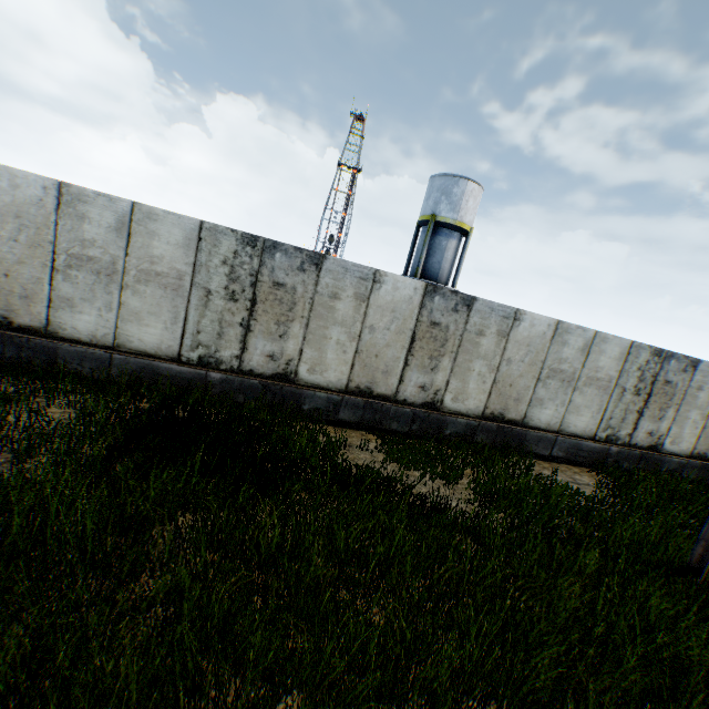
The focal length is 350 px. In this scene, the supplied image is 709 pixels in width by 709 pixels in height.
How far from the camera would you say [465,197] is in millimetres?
25219

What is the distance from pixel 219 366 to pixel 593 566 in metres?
7.25

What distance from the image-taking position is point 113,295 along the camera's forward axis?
6988 millimetres

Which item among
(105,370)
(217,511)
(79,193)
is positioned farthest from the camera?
(105,370)

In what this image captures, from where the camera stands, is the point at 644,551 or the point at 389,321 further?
the point at 389,321

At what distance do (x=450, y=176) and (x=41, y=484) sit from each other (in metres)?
27.4

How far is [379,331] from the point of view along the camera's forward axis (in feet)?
26.8

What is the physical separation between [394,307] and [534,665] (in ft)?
20.6

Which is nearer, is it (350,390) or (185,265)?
(185,265)

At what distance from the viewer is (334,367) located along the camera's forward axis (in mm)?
8148

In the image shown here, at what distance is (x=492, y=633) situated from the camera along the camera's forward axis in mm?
3322

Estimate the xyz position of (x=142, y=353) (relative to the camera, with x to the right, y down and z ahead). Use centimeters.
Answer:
(-439, -1, 733)

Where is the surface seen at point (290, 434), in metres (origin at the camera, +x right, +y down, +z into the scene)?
(-1.27, 1.60, 7.06)

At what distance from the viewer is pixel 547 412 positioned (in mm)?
9539

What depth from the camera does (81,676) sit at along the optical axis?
2.44 metres

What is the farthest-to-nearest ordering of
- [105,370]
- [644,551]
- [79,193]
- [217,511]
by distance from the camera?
[105,370]
[79,193]
[644,551]
[217,511]

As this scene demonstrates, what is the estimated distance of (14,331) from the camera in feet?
22.4

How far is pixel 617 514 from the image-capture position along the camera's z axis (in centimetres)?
729

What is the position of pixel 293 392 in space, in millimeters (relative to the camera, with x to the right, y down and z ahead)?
(-1400, 870, 8070)

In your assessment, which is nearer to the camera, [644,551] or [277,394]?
[644,551]

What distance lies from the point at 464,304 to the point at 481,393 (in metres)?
2.37

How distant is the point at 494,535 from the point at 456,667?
2157mm

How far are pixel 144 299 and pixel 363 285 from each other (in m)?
4.50
